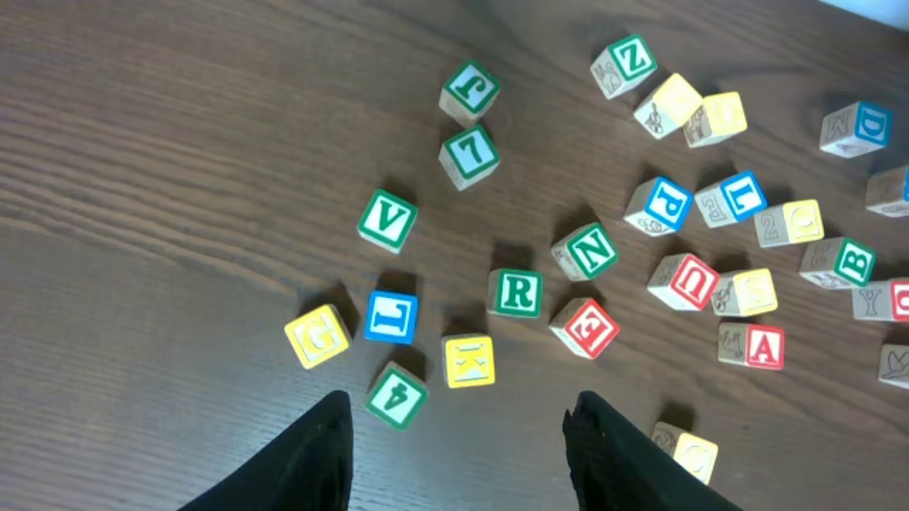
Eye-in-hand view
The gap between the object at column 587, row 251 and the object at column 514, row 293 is 2.4 cm.
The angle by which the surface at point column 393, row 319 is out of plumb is 90 degrees.
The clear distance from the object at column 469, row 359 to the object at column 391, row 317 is 1.8 cm.
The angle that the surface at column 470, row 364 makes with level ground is 1 degree.
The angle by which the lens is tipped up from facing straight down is 9 degrees.
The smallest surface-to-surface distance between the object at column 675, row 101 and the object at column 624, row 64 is 1.1 cm.
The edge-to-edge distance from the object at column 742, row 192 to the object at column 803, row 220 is 1.5 cm.
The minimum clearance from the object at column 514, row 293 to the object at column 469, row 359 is 1.5 cm.
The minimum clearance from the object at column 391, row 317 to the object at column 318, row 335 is 0.9 cm.
